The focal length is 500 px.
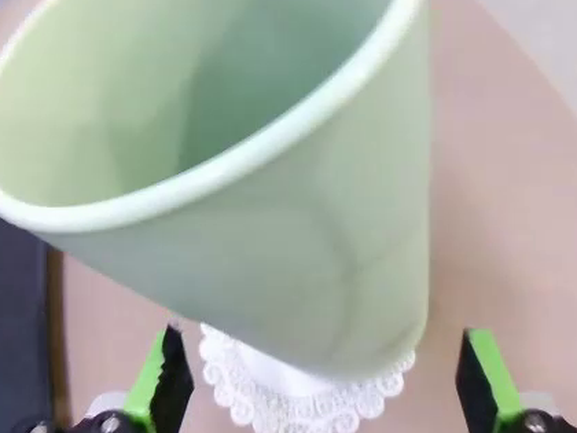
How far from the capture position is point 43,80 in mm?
114

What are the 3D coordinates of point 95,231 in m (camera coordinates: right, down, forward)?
(-0.028, 0.002, 0.070)

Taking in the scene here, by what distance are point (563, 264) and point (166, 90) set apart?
0.517 feet

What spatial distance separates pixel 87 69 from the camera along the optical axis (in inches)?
4.91

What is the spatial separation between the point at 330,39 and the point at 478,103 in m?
0.13

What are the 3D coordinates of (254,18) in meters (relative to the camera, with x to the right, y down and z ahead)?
(-0.010, -0.057, 0.136)

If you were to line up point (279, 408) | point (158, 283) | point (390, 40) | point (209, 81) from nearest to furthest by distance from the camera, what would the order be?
point (390, 40) < point (158, 283) < point (209, 81) < point (279, 408)

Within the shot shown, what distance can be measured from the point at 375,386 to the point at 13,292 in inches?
9.57

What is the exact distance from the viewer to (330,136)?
0.07 meters

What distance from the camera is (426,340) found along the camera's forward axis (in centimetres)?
18.5

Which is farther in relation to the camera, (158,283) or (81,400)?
(81,400)

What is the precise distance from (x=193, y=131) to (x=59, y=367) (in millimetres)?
181

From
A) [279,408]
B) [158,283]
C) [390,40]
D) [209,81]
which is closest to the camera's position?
[390,40]

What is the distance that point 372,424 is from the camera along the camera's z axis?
0.18 meters

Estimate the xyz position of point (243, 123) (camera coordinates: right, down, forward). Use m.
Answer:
(-0.014, -0.030, 0.156)

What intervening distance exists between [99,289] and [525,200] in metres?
0.23

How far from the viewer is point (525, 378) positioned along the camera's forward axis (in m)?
0.16

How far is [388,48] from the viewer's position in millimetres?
67

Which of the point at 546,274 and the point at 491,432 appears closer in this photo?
the point at 491,432

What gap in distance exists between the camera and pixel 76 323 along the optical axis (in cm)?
26.6

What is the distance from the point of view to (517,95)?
222mm

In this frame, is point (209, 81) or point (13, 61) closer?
point (13, 61)

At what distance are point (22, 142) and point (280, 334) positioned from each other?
0.08 metres
